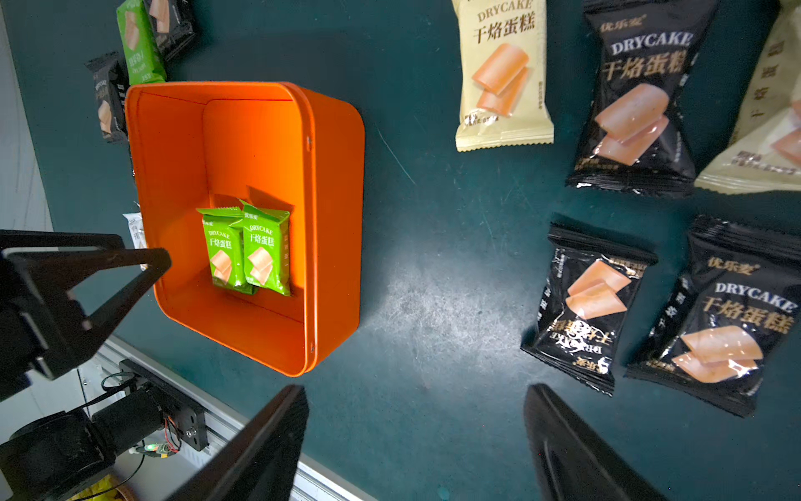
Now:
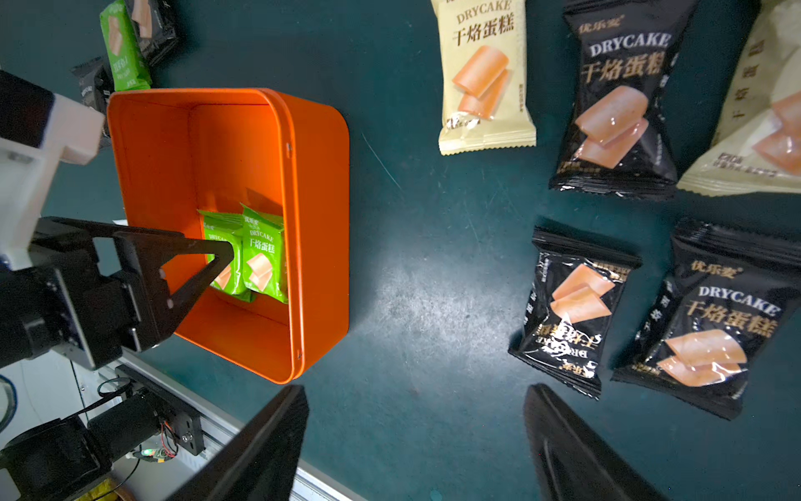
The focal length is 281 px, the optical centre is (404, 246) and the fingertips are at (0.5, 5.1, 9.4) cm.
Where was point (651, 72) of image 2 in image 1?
[672, 71]
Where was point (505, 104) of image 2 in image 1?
[524, 101]
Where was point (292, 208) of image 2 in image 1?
[310, 202]
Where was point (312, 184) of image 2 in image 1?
[329, 178]
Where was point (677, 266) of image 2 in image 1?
[693, 263]
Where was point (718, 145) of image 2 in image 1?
[737, 143]
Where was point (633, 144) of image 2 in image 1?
[652, 142]
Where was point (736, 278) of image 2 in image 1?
[753, 275]
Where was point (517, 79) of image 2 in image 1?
[537, 77]
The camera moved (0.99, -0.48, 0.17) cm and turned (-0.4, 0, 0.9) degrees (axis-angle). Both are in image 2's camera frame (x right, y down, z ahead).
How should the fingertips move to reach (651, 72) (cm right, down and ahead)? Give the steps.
In image 1: (672, 71)
Lens distortion: small
Without the rotation = (672, 71) rotated by (0.4, 0, -0.9) degrees = (670, 64)
Shift in x = 670 - 651 = 19 px
Pixels from centre = 670 - 404 = 266 px
Depth = (focal length * move right - pixels from centre * move ahead) / shift = (281 * 0.99 - 266 * 0.17) / 19 = (278.19 - 45.22) / 19 = 232.97 / 19 = 12.3 cm
Right of the camera ~ 10.8 cm
Down from the camera ~ -7.1 cm
Offset = (right, down, depth) - fingertips = (10.8, -7.1, 12.3) - (0.5, 5.1, 9.4) = (10.3, -12.2, 2.9) cm
Would the fingertips close on that exact spot? no
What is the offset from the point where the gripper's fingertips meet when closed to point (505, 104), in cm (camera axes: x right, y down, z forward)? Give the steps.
In image 1: (524, 101)
Lens distortion: small
Without the rotation = (524, 101) rotated by (0.4, 0, -0.9) degrees = (522, 97)
Shift in x = 522 - 505 = 17 px
Pixels from centre = 522 - 404 = 118 px
Depth = (focal length * move right - pixels from centre * move ahead) / shift = (281 * 0.99 - 118 * 0.17) / 17 = (278.19 - 20.06) / 17 = 258.13 / 17 = 15.2 cm
Right of the camera ~ 5.5 cm
Down from the camera ~ -7.2 cm
Offset = (right, down, depth) - fingertips = (5.5, -7.2, 15.2) - (0.5, 5.1, 9.4) = (5.0, -12.3, 5.8) cm
Would the fingertips close on that exact spot? no
